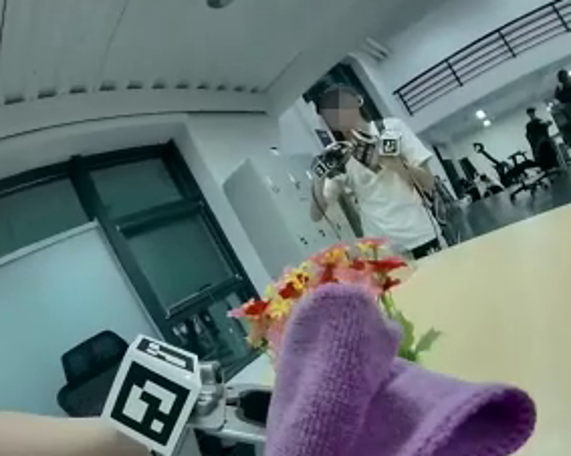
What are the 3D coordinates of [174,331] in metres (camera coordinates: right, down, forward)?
(-0.873, 0.760, 2.202)

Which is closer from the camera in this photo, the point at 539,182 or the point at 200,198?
the point at 200,198

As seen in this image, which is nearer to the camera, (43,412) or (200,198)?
(43,412)

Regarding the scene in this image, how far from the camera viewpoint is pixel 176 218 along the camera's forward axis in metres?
2.804

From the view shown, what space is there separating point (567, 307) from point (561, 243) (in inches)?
11.59

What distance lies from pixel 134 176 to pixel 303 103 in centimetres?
265.2

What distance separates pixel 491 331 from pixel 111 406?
0.447m

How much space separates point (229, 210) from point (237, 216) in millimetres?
101

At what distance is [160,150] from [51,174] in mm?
1048

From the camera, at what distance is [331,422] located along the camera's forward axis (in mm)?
58

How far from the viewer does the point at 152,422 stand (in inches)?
7.20

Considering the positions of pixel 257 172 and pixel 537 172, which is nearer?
pixel 257 172

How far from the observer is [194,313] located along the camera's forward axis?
2.408 metres

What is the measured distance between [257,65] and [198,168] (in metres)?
1.250

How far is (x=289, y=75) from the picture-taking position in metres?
3.479

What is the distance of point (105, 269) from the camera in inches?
87.40

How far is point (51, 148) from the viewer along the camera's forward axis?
2.107 metres

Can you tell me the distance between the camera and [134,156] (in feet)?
9.303

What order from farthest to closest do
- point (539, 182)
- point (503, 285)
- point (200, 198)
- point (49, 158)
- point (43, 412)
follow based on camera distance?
point (539, 182), point (200, 198), point (49, 158), point (43, 412), point (503, 285)

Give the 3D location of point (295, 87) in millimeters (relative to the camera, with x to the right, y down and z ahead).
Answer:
(99, -1571, 3514)

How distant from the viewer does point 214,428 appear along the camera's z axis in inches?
7.56

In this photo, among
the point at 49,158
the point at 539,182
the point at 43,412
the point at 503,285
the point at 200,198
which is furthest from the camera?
the point at 539,182

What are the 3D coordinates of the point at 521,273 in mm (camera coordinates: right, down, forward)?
(428, 54, 471)
